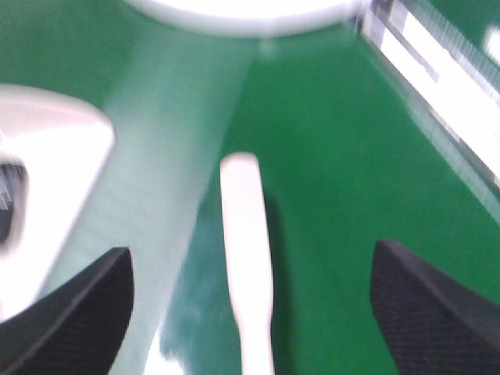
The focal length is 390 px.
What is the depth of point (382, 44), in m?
0.52
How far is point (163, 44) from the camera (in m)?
0.53
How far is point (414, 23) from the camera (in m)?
0.54
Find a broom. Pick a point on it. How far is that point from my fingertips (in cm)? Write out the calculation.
Where the fingertips would meet: pixel (251, 270), depth ≈ 12.0 cm
Broom: pixel (246, 234), depth ≈ 33.7 cm
Ahead = object depth − fingertip depth = 33.7 − 12.0 = 21.7 cm
Right of the fingertips ≈ -0.4 cm
Down from the fingertips ≈ 2.3 cm
Distance = √(ahead² + right² + down²) = √(21.7² + (-0.4)² + 2.3²) = 21.8 cm
